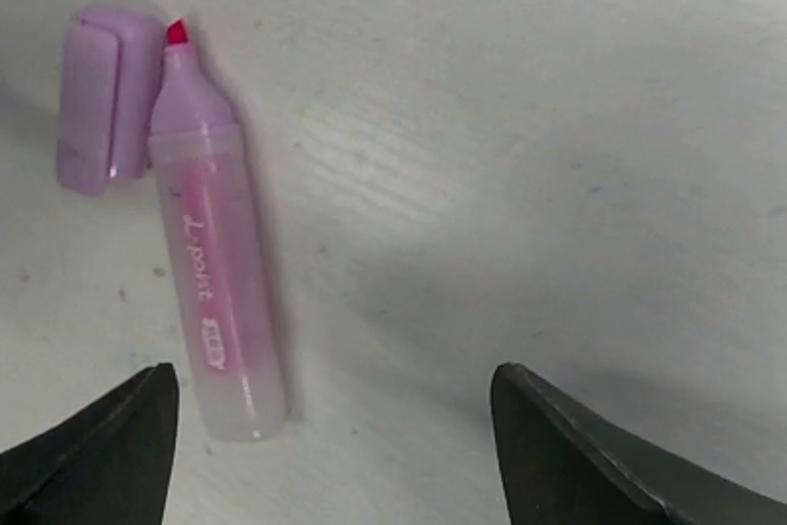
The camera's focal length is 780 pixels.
What's the left-right separation from the fingertips to the uncapped lilac highlighter located at (214, 253)? Use inches. Answer in JSON. Positive means right. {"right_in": -1.1}
What forward distance along the gripper's pointing direction separates the fingertips from the uncapped lilac highlighter located at (214, 253)? Use inches. Answer in JSON. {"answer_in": 1.4}
Along the line the hand is pointing, how far ahead of the fingertips does the lilac cap located at (105, 101) lie? Use inches. Answer in JSON. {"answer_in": 2.5}
